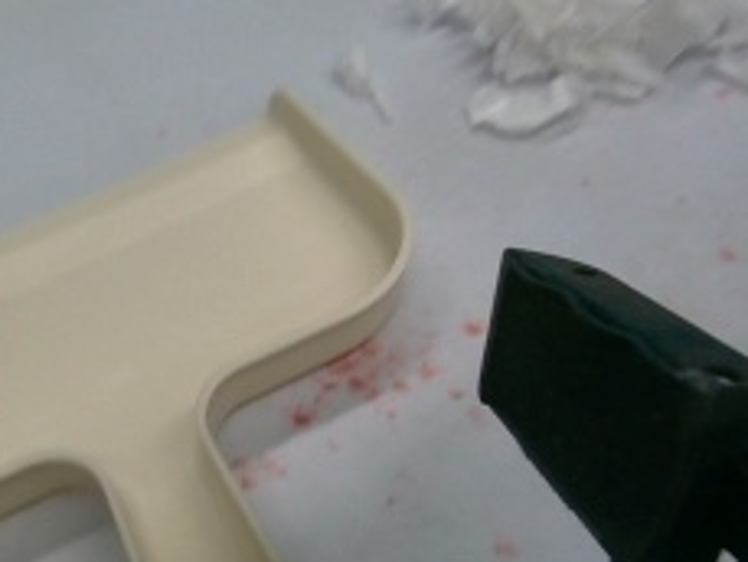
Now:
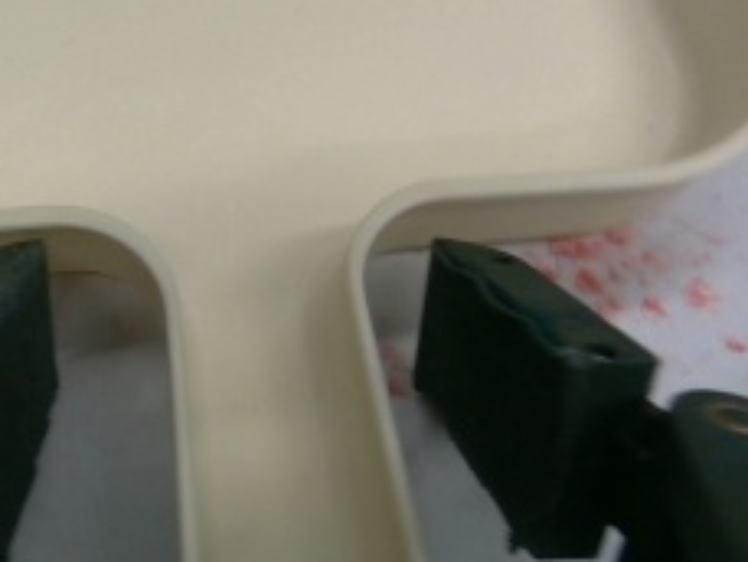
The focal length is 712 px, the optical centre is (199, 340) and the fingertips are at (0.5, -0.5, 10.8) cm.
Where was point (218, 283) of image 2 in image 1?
[131, 466]
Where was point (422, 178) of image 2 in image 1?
[233, 353]
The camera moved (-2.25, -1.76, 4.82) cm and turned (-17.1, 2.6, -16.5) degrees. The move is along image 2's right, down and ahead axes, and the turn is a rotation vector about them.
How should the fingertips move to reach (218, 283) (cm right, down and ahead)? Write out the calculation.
In image 1: (131, 466)
Lens distortion: small
Corrected for the turn = (131, 466) rotated by (17.1, -2.6, 16.5) degrees = (96, 225)
Shift in x = 96 - 218 = -122 px
Pixels from centre = 96 - 199 = -103 px
Depth = (focal length * move right - pixels from centre * move ahead) / shift = (712 * (-2.25) - (-103) * 4.82) / (-122) = (-1602 - (-496.46)) / (-122) = -1105.54 / (-122) = 9.1 cm
Right of the camera = (x - centre x) * depth / focal length = (218 - 199) * 9.1 / 712 = 0.2 cm
Down from the camera = (y - centre y) * depth / focal length = (283 - 340) * 9.1 / 712 = -0.7 cm
Offset = (right, down, depth) - fingertips = (0.2, -0.7, 9.1) - (0.5, -0.5, 10.8) = (-0.3, -0.2, -1.7) cm
Would the fingertips close on that exact spot? yes
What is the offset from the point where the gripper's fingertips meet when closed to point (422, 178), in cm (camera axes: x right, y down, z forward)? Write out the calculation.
In image 1: (233, 353)
Lens distortion: small
Corrected for the turn = (233, 353) rotated by (17.1, -2.6, 16.5) degrees = (228, 143)
Shift in x = 228 - 422 = -194 px
Pixels from centre = 228 - 199 = 29 px
Depth = (focal length * move right - pixels from centre * move ahead) / shift = (712 * (-2.25) - 29 * 4.82) / (-194) = (-1602 - 139.78) / (-194) = -1741.78 / (-194) = 9.0 cm
Right of the camera = (x - centre x) * depth / focal length = (422 - 199) * 9.0 / 712 = 2.8 cm
Down from the camera = (y - centre y) * depth / focal length = (178 - 340) * 9.0 / 712 = -2.0 cm
Offset = (right, down, depth) - fingertips = (2.8, -2.0, 9.0) - (0.5, -0.5, 10.8) = (2.3, -1.5, -1.8) cm
Would the fingertips close on that exact spot? no
